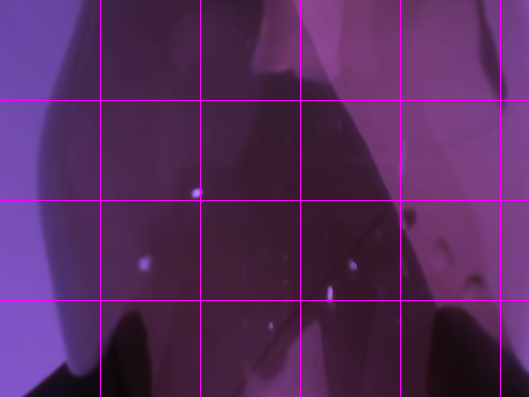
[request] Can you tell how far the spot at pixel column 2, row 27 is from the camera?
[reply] 28.0 cm
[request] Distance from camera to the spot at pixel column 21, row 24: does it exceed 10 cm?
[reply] yes
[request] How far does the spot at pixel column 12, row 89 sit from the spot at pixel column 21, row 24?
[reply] 3.2 cm
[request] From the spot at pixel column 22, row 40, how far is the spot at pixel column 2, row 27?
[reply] 1.2 cm
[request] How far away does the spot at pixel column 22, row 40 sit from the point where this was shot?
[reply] 28.0 cm
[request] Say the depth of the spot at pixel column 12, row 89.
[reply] 28.2 cm
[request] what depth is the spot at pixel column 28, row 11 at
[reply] 27.8 cm
